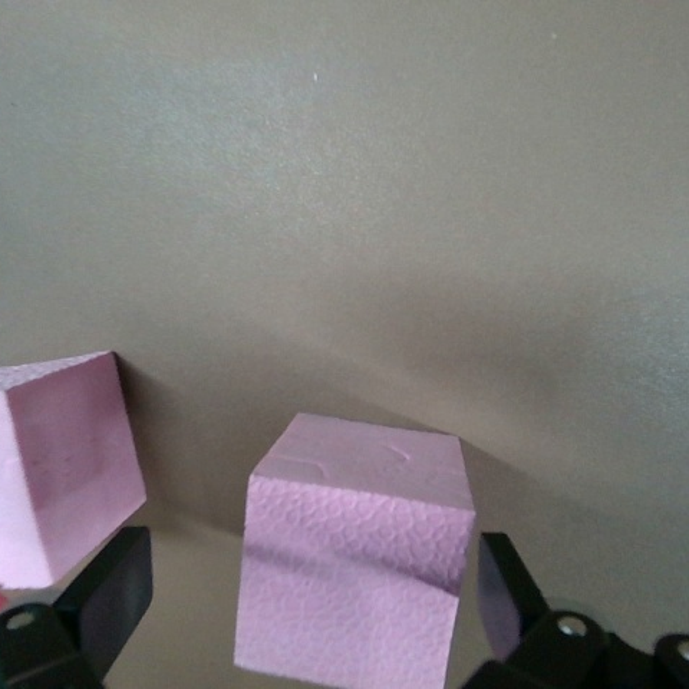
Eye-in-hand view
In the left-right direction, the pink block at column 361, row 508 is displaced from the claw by 0.013 m to the right.
